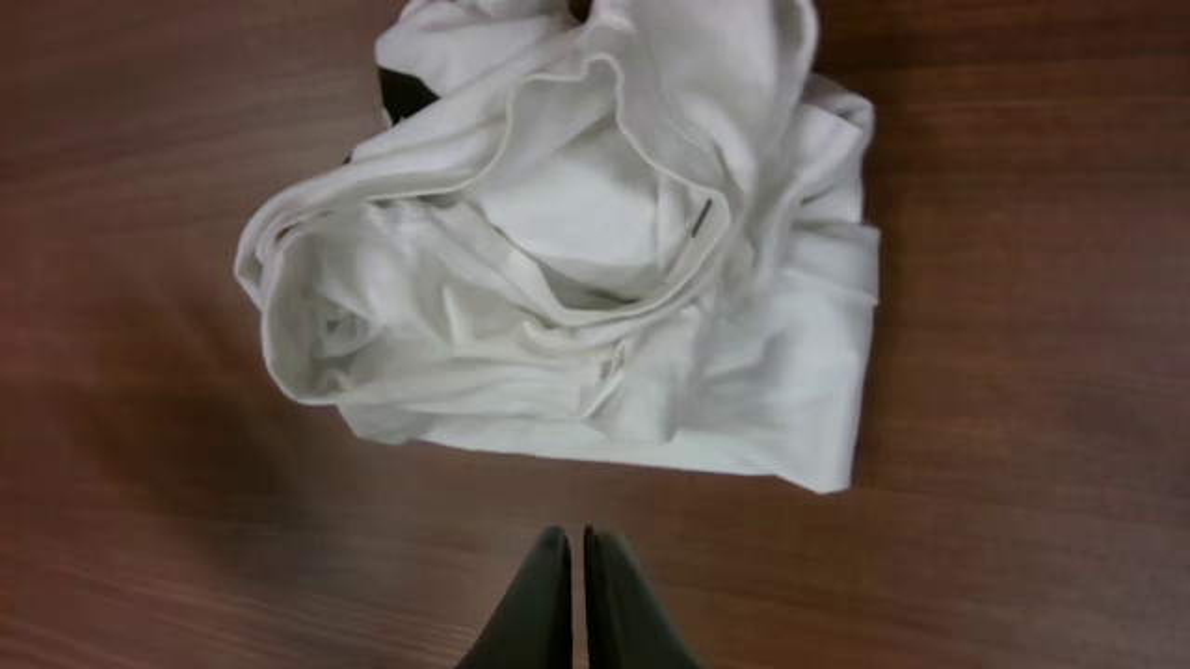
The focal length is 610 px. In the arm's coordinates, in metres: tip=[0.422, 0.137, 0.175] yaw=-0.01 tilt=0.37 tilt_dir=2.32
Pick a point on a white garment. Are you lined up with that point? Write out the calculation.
White garment: at (568, 279)
Going straight down, the gripper lands at: (677, 386)
Error right in the picture ≈ -0.039 m
Error up in the picture ≈ 0.035 m
Picture right, in the arm's axes = (cos(yaw), sin(yaw)) = (cos(-0.01), sin(-0.01)) = (1.000, -0.010)
Picture up, in the arm's axes = (-sin(yaw), cos(yaw)) = (0.010, 1.000)
Move = error right × picture right + error up × picture up = -0.039 × (1.000, -0.010) + 0.035 × (0.010, 1.000) = (-0.039, 0.035) m
Target = tip + move = (0.422, 0.137) + (-0.039, 0.035) = (0.383, 0.172) m
Length of the move = √((-0.039)² + 0.035²) = 0.052 m
Lined up (within 0.02 m)? 0.052 ≥ 0.02, so no
